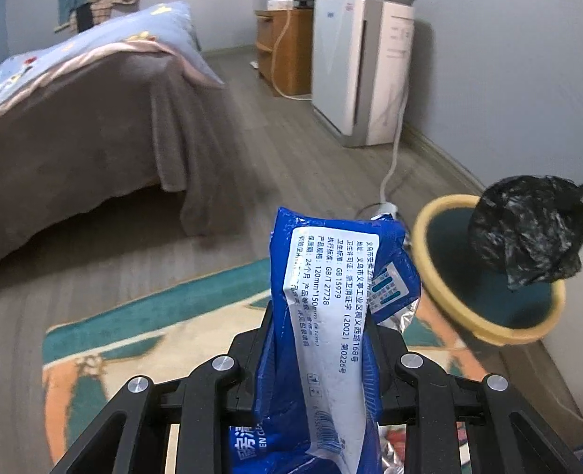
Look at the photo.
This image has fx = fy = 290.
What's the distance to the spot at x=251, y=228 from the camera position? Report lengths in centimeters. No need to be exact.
Roughly 75 cm
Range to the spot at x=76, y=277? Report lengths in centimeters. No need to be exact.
Roughly 64 cm
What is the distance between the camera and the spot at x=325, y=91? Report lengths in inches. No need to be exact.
Roughly 41 in
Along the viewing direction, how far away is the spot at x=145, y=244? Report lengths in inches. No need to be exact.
Roughly 28 in
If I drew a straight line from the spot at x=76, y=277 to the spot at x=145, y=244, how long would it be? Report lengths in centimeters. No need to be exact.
Roughly 24 cm
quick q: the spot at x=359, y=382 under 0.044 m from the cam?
No
